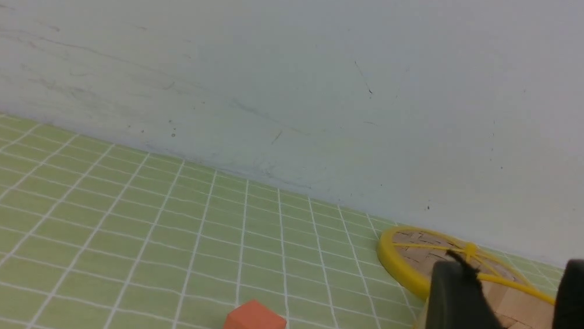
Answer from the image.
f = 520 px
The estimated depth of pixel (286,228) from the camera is 64 cm.
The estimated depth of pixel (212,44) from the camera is 70 cm.
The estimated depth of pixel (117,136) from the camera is 73 cm.
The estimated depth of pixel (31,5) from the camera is 67 cm.
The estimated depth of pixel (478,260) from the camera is 66 cm.
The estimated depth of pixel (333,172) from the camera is 77 cm.
